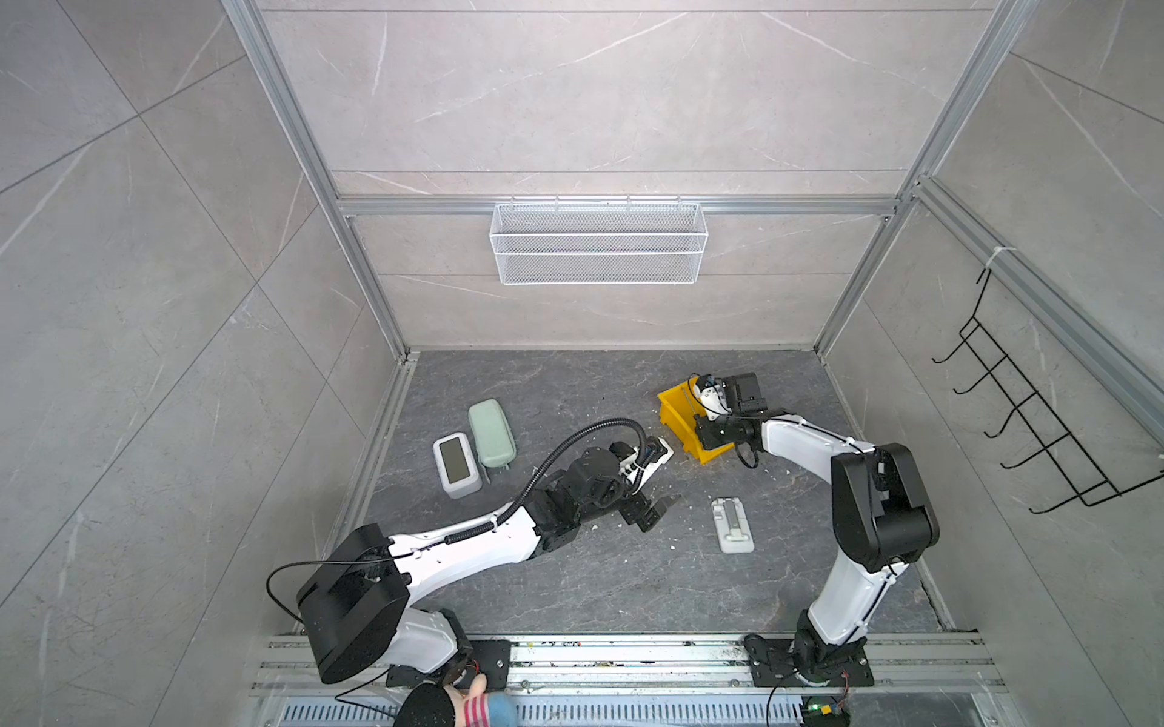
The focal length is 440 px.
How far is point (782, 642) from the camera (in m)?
0.767
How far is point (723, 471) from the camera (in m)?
0.998
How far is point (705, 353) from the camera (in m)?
1.227
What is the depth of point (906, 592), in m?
0.837
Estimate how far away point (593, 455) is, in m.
0.617
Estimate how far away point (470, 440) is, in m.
1.017
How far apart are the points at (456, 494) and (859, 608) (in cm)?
73.5
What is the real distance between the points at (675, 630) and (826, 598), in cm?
28.1
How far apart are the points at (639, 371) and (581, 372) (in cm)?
15.8
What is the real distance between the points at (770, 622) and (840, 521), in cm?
37.1
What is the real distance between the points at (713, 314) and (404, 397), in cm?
84.7
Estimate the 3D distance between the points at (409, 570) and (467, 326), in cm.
86.9
